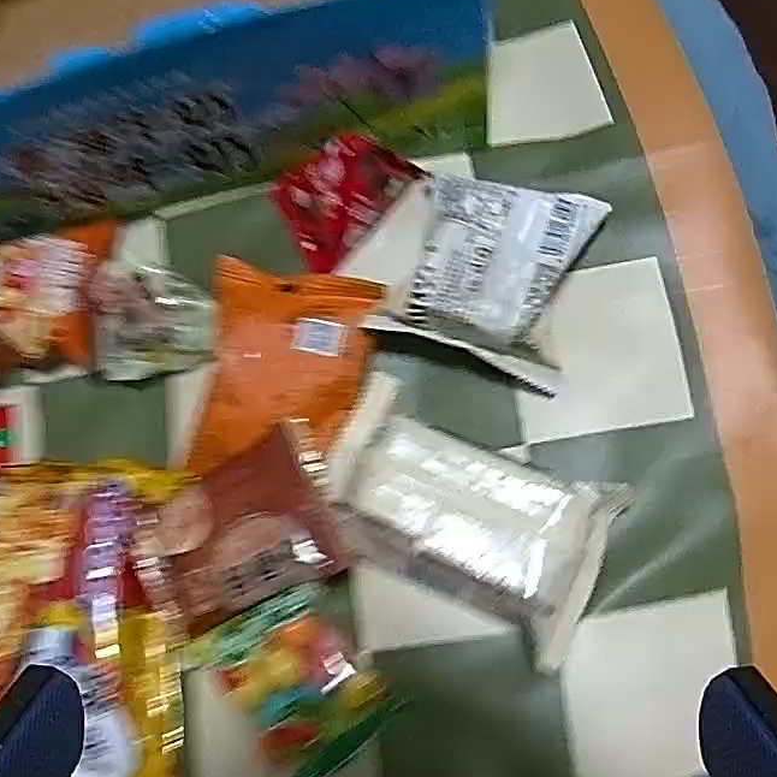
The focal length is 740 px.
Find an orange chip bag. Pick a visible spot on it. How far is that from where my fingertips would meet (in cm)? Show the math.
Where the fingertips would meet: at (397, 666), depth ≈ 12.9 cm
Orange chip bag: at (291, 345), depth ≈ 29.9 cm
Ahead = object depth - fingertip depth = 29.9 - 12.9 = 17.0 cm
Right of the fingertips ≈ -4.2 cm
Down from the fingertips ≈ -8.4 cm
Total distance = sqrt(ahead^2 + right^2 + down^2) = sqrt(17.0^2 + (-4.2)^2 + (-8.4)^2) = 19.4 cm
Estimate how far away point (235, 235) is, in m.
0.332
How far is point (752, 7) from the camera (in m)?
1.418
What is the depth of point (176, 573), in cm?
28.9
